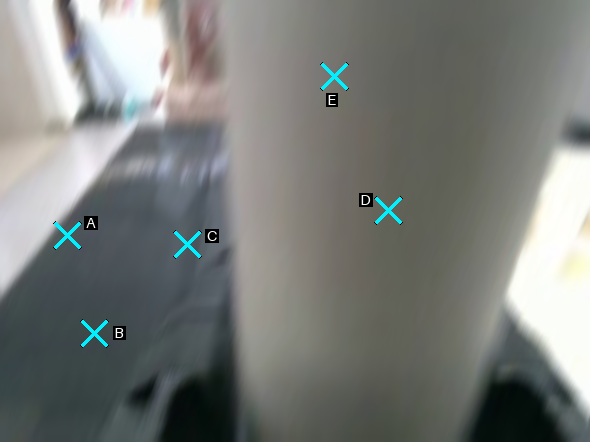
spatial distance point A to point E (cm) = 41.2
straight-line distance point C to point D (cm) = 34.5
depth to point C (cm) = 37.3
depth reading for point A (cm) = 38.4
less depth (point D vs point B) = point D
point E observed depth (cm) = 4.2
